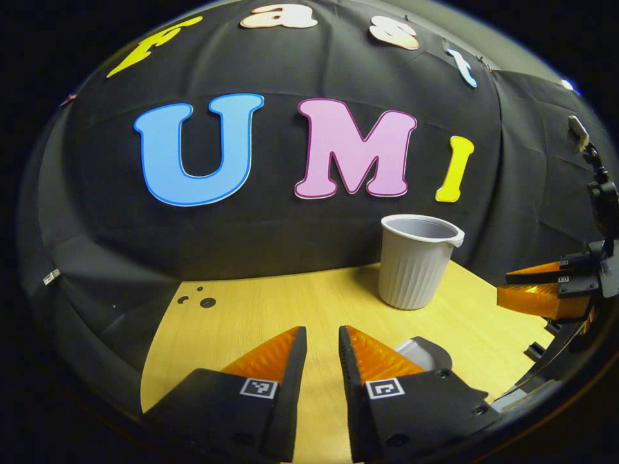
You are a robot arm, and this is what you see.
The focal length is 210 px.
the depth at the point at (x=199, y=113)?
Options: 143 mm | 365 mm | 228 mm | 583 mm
365 mm
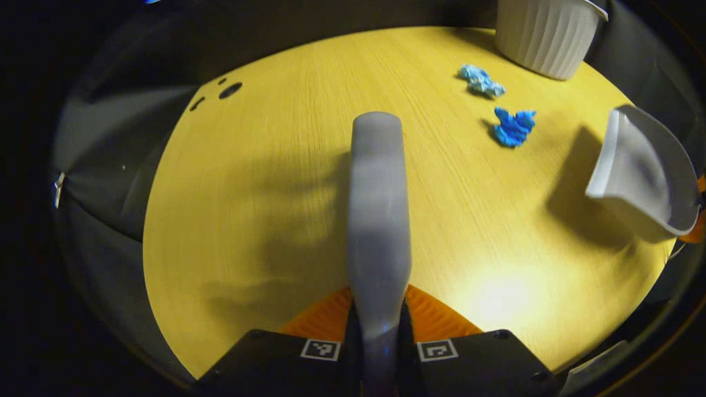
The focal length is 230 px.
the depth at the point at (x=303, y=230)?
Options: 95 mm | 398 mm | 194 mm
194 mm
